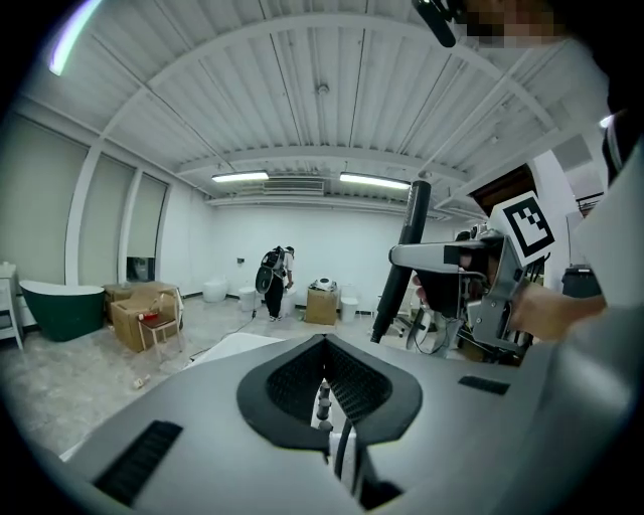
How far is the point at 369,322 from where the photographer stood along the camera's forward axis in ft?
10.207

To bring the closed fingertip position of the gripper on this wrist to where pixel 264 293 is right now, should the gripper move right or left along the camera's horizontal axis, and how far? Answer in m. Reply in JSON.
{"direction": "left", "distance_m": 1.008}

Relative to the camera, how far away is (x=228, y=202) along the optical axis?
3.404 metres

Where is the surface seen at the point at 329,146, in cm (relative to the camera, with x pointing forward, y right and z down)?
(204.2, 9.8, -177.2)

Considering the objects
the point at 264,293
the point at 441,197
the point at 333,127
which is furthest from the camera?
the point at 441,197

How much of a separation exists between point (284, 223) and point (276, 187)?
1.001 metres

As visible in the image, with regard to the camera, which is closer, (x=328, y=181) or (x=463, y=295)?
(x=463, y=295)

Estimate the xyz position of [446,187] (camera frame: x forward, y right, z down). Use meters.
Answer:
(2.546, 2.634, -1.550)

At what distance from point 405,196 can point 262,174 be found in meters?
3.305

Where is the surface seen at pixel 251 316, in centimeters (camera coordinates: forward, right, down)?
(286.5, -149.5, 117.7)

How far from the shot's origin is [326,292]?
287.3 centimetres

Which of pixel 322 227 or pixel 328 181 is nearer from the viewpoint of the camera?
pixel 328 181

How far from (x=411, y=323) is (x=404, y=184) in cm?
275.9

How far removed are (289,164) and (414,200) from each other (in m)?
3.091

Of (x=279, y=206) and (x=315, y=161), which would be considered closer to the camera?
(x=315, y=161)

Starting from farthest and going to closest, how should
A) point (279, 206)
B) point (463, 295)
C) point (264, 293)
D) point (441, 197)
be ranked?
point (279, 206), point (441, 197), point (264, 293), point (463, 295)

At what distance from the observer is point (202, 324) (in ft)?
6.891

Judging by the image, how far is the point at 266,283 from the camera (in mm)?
2483

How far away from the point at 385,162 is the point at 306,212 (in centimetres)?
228.0

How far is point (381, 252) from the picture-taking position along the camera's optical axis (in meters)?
3.679

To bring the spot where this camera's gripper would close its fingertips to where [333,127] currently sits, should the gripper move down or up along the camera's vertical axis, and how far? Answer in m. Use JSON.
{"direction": "up", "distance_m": 1.855}

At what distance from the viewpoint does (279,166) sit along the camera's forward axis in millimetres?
2654

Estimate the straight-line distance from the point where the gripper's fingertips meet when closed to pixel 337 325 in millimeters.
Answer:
3073

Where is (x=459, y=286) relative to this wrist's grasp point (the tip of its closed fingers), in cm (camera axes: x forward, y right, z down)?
(3.8, 15.8, -2.1)

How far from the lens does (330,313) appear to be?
2.886 metres

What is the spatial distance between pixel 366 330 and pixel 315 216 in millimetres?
2875

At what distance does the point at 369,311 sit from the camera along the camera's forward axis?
366.1 centimetres
